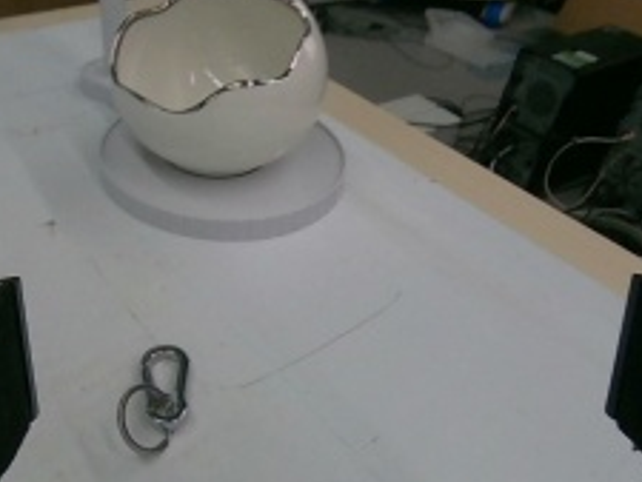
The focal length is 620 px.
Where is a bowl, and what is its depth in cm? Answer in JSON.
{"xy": [218, 55], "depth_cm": 42.6}
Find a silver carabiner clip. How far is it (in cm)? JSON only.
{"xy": [164, 355], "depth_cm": 30.4}
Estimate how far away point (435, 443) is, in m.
0.277
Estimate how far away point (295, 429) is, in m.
0.278
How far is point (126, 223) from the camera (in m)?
0.379
